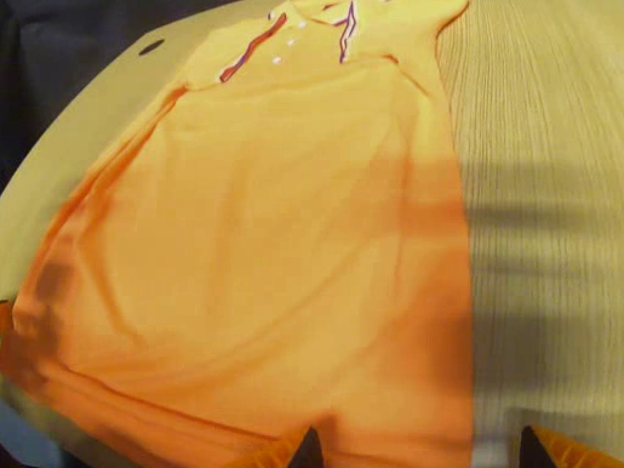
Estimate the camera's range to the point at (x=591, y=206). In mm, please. ~167 mm
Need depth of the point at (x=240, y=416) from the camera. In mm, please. ~165 mm
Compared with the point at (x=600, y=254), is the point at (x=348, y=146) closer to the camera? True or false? false
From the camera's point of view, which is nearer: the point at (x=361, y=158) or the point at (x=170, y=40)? the point at (x=361, y=158)
